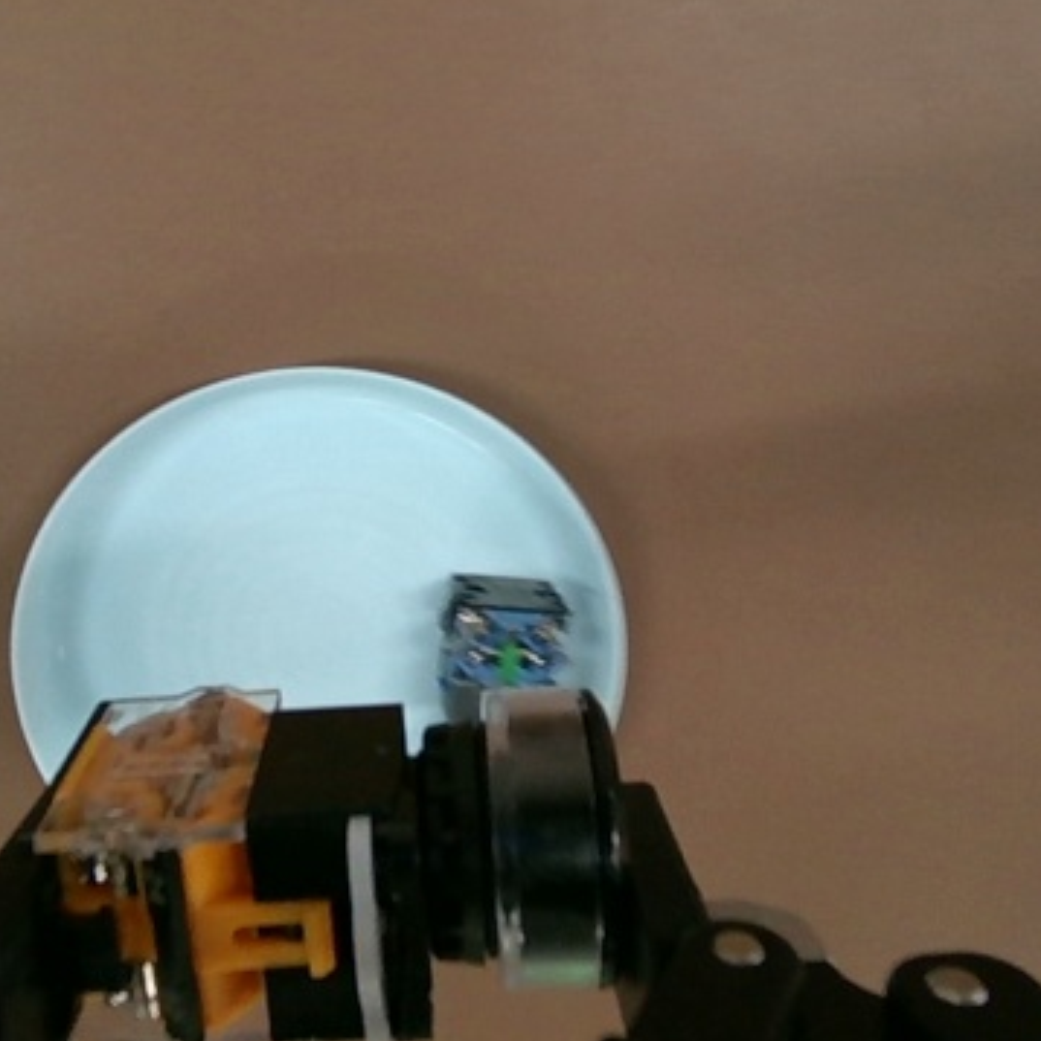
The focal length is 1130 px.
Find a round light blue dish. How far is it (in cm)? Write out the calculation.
Position in the image: (271, 533)
Edges: (22, 586), (598, 531)
Span in the image = sqrt((598 - 22)**2 + (586 - 531)**2) = 579 px
Physical span ~ 17.3 cm
Depth = focal length * physical span / span in the image = 1130 * 17.3 / 579 = 33.8 cm
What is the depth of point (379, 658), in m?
0.359
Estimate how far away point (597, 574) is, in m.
0.344
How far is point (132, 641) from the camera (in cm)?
35.4
